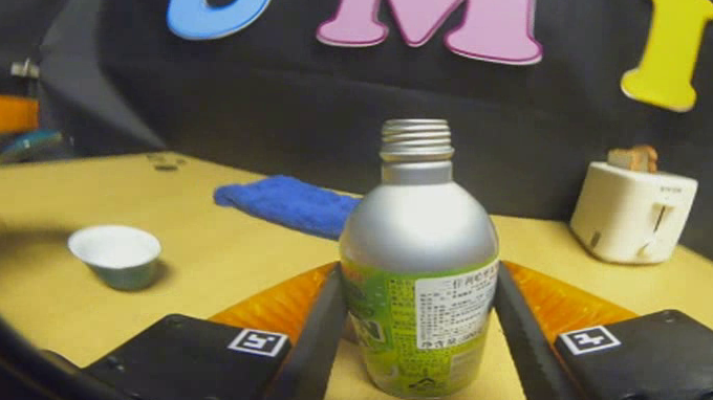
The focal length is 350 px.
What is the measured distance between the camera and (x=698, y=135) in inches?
14.54

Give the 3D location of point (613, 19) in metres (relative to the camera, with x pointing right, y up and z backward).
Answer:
(0.412, 0.323, -0.345)

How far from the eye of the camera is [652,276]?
1.041 feet

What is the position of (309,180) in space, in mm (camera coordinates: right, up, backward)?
(-92, 41, -649)

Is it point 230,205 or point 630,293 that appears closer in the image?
point 630,293

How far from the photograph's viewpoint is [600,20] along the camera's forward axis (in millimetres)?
356

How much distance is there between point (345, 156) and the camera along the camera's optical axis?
60.3 cm

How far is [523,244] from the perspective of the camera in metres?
0.463

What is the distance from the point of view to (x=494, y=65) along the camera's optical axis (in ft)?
1.481

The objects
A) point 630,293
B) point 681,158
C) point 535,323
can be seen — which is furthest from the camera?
point 681,158

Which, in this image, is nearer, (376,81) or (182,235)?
(182,235)

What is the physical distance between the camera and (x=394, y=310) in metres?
0.128

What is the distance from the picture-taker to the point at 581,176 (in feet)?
1.647

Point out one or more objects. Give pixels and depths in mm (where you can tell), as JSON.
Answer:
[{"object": "water bottle", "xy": [418, 261]}, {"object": "white toaster", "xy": [633, 212], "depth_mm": 336}, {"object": "blue towel", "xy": [289, 204], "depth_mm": 472}, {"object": "teacup", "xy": [114, 256]}]

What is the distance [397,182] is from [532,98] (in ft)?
1.489

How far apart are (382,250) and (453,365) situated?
0.263 feet

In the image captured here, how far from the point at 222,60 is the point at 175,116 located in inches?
7.93

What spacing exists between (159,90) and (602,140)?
91.7 cm
